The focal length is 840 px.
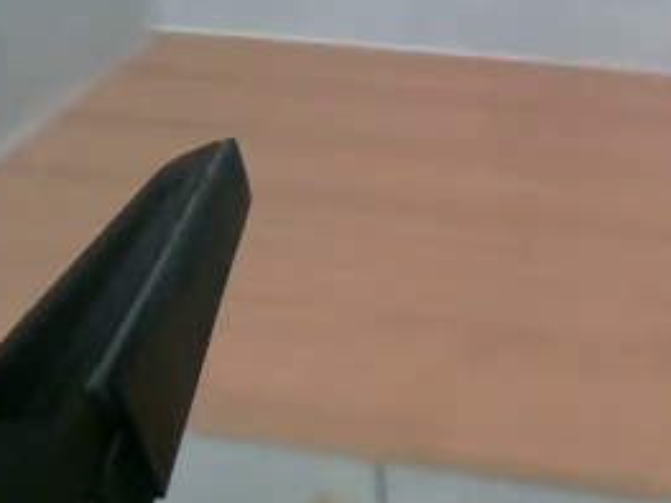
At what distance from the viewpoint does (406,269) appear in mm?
644

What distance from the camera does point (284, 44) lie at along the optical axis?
3.394 ft

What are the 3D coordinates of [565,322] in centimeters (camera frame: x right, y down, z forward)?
(16.6, 5.2, 58.2)

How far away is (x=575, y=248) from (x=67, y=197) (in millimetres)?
436

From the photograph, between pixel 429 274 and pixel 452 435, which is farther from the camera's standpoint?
pixel 429 274

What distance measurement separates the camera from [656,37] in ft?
2.95

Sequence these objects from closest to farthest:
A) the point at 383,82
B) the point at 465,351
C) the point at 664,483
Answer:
1. the point at 664,483
2. the point at 465,351
3. the point at 383,82

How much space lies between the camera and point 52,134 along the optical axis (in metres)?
0.86

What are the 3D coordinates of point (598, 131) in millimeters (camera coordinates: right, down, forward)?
(272, -124, 817)

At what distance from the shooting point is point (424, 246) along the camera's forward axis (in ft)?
2.19

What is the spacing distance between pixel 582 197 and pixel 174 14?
1.999 ft

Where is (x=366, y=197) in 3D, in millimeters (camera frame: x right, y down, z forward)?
(29, -48, 733)

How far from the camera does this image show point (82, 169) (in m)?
0.80

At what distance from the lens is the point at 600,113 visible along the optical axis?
849mm

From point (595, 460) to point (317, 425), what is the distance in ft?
0.56

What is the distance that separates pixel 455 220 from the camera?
69.6cm

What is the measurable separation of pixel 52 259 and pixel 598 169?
473 millimetres

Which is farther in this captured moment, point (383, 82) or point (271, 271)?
point (383, 82)

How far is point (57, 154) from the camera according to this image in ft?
2.70

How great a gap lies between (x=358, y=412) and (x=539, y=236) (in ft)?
0.78

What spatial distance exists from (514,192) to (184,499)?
0.36 metres

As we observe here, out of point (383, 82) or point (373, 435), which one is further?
point (383, 82)

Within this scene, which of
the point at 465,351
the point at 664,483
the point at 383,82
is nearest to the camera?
the point at 664,483
